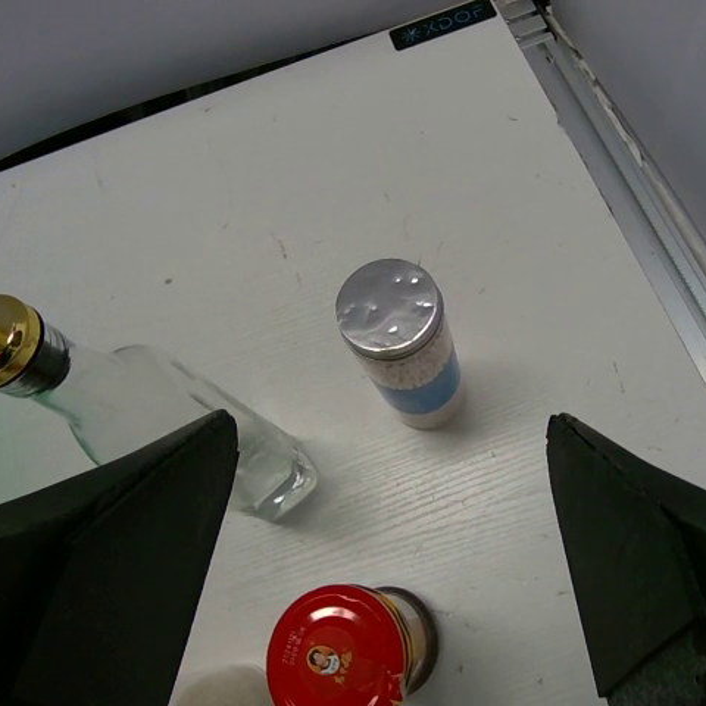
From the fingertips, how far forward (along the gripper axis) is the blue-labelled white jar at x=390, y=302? It's 13.7 centimetres.
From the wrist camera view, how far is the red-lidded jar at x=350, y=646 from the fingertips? The gap is 16.1 centimetres.
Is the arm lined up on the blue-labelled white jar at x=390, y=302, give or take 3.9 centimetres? No.
